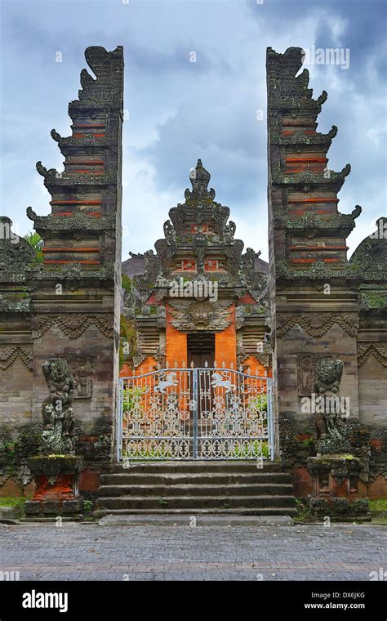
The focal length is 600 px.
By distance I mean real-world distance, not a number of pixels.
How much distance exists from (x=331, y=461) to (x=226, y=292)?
10441 millimetres

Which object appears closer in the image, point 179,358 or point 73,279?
point 73,279

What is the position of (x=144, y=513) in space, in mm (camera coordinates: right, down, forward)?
(-804, 3359, 9984)

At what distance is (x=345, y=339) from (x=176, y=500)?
442cm

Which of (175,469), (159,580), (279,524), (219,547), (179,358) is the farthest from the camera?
(179,358)

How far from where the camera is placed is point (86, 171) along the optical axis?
12.8 metres

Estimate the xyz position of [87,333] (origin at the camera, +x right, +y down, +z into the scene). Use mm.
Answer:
(-2056, 452, 11727)

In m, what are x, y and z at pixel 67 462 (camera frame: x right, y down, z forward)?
(-2.07, 2.49, 9.91)

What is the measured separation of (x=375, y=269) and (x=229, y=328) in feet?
26.1

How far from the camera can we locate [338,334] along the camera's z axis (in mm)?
11656

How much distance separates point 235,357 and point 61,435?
1007 centimetres

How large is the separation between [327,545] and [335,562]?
1074mm

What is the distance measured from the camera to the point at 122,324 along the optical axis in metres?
28.3

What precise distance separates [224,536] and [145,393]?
14.3 feet

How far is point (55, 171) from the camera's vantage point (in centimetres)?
1269

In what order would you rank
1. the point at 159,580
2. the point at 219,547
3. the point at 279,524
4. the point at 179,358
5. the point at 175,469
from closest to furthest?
the point at 159,580, the point at 219,547, the point at 279,524, the point at 175,469, the point at 179,358

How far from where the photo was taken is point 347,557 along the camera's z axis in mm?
7035

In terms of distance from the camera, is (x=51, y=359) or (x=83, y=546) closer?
(x=83, y=546)

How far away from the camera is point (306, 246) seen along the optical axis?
1213cm

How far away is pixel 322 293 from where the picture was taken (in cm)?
1173

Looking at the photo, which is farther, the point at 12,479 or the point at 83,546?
the point at 12,479

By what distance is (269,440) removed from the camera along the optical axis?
11727mm

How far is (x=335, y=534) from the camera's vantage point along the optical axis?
8617 mm
